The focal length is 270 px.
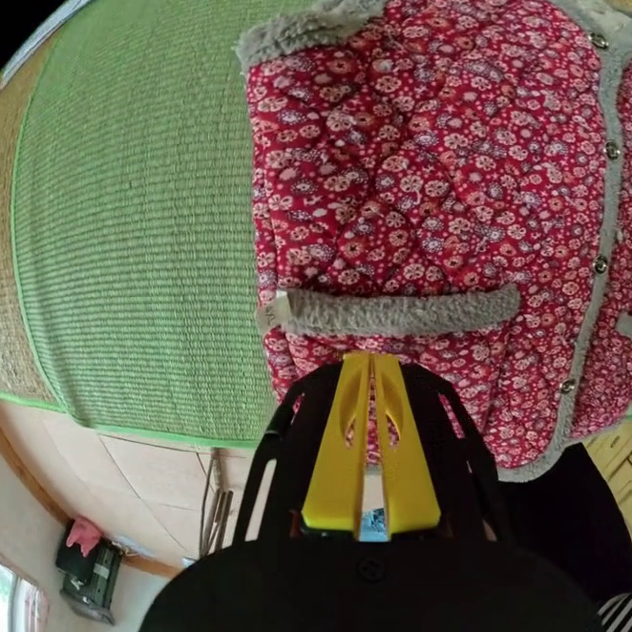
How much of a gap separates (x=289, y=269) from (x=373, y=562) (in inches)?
5.03

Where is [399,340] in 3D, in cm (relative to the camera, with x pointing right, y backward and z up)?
(4.8, -15.1, -1.3)

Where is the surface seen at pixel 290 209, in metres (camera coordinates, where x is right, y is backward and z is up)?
(-0.013, -0.126, 0.051)

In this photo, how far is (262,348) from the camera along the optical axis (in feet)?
0.585

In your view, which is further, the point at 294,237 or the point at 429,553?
the point at 294,237

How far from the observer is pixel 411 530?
0.049 meters

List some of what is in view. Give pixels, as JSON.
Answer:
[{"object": "grey pocket band", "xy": [397, 312]}, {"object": "green mat", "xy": [130, 186]}, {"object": "red floral vest", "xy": [445, 178]}]

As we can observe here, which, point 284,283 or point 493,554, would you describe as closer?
point 493,554

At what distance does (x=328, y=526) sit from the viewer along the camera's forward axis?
0.053m

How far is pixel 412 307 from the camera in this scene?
139 millimetres

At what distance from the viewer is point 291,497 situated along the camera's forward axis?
6.1 cm

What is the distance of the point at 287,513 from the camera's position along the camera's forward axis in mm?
57

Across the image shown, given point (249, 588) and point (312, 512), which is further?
point (312, 512)

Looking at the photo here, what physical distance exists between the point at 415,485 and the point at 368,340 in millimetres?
99

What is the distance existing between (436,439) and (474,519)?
2.8cm

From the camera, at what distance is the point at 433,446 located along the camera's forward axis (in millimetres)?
69

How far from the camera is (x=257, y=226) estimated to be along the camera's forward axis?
135 mm

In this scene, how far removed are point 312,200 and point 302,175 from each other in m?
0.013
